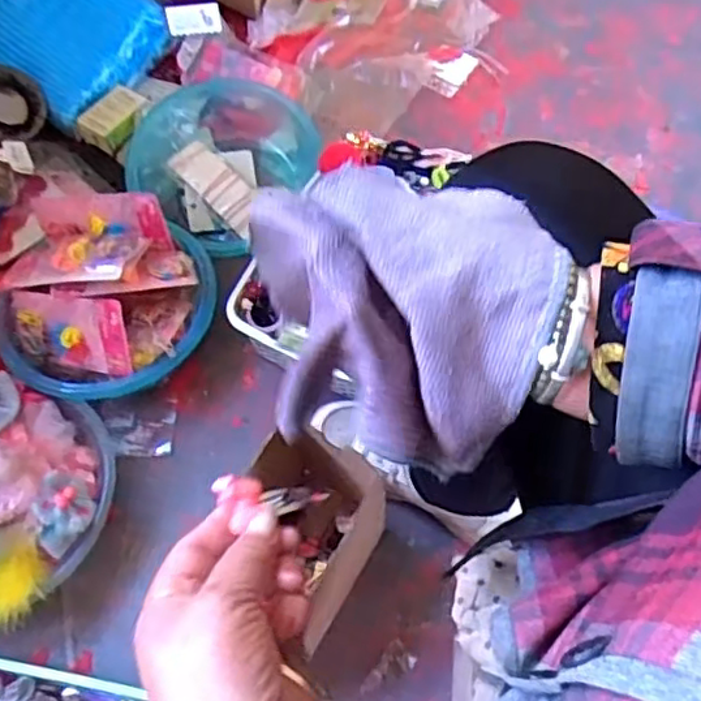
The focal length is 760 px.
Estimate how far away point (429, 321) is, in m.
0.333
